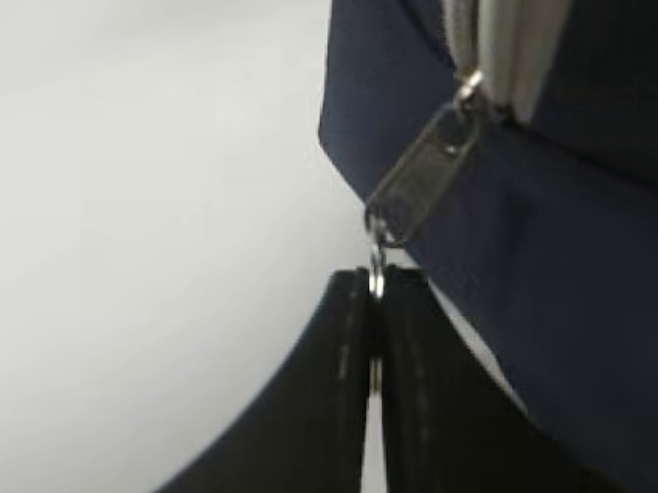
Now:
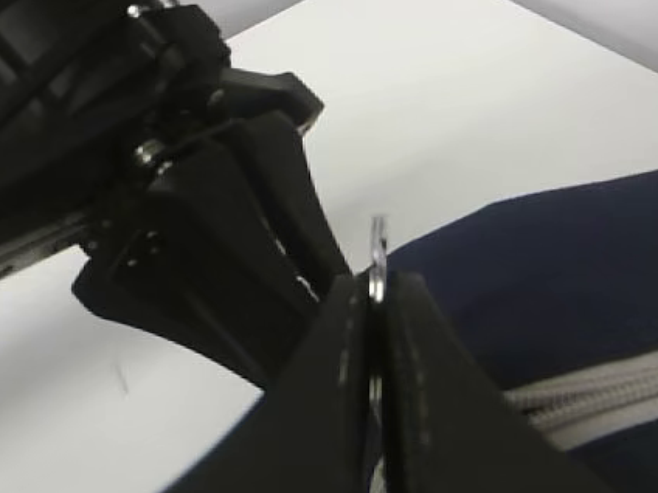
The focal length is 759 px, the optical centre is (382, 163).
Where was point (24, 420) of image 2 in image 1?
out of view
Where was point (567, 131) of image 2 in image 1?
out of view
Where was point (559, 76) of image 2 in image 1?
out of view
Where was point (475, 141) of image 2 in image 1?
out of view
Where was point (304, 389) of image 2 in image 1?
on the gripper
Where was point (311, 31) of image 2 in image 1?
out of view
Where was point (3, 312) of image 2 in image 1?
out of view
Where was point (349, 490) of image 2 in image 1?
on the gripper
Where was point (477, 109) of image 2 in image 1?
out of view
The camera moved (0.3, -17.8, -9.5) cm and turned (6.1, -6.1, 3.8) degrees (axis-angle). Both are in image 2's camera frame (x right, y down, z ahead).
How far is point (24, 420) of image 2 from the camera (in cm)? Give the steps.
Same point in image 1: out of view, so can't triangulate
Depth by eye ≈ 47.9 cm
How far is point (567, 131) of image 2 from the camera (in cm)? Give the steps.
Same point in image 1: out of view, so can't triangulate
Depth by eye ≈ 55.8 cm
